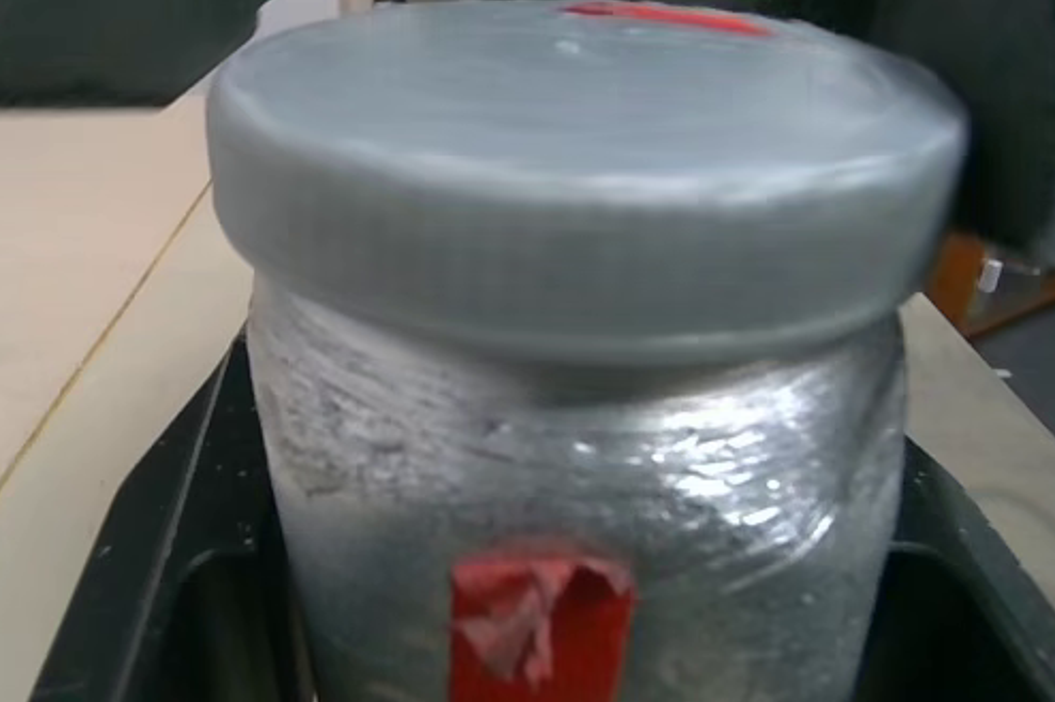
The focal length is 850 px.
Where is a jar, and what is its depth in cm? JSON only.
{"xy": [588, 259], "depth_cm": 4.9}
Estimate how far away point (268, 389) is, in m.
0.060
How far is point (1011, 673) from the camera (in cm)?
5.5
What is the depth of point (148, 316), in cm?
36.1
